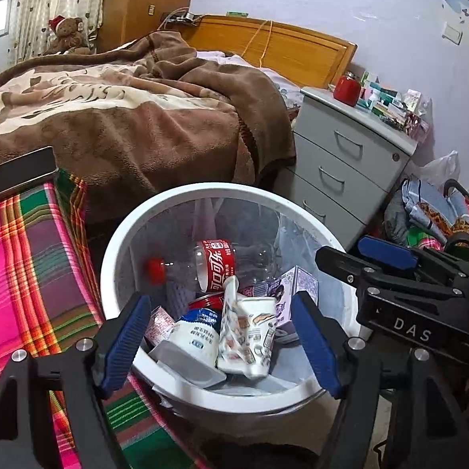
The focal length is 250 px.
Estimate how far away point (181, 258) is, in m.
0.273
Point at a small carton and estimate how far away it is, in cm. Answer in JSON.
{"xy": [297, 279], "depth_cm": 24.3}
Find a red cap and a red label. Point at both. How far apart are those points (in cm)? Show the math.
Red cap: pixel (155, 266), depth ≈ 24.8 cm
Red label: pixel (219, 254), depth ≈ 25.4 cm
Gap across the image ≈ 6.8 cm
Depth gap = 25.4 − 24.8 = 0.6 cm
Straight-line distance = √(gap across the image² + depth gap²) = √(6.8² + 0.6²) = 6.8 cm
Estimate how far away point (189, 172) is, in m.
0.588
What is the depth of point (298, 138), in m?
0.737
